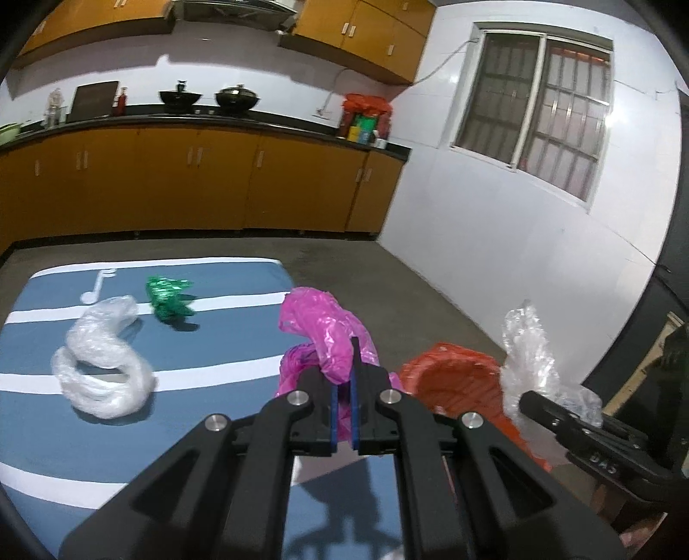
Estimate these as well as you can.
Question: Of the blue striped mat at [223, 336] and the basket at [452, 378], which has the smaller depth?
Answer: The blue striped mat

Question: If you measured from the camera, would the green crumpled bag at [169, 297] or the spot at pixel [558, 278] be closer?
Answer: The green crumpled bag at [169, 297]

Question: Find the distance between the spot at pixel [216, 412] and the camera. (in mm) Roughly is fine.
Answer: 218 mm

Question: How far does the spot at pixel [389, 276] lie from the point of view of this shot? (in mm) Roughly is fine.
Answer: 1793 mm

Question: please estimate depth for the spot at pixel [238, 242]
(in mm) Roughly is fine.
Answer: 1626 mm

Question: Estimate the extra distance from the camera to the spot at pixel [415, 140] compared with the spot at pixel [204, 278]. (in mm) Roughly is fine.
Answer: 1447 mm

Question: I'm wondering how far the blue striped mat at [223, 336] is from the spot at pixel [389, 276]. (in mm) Roughly is fine.
Answer: 1554 mm

Question: What's the z-distance of the spot at pixel [320, 89] from the camera? (in mm) Roughly is fine.
Answer: 1803 mm

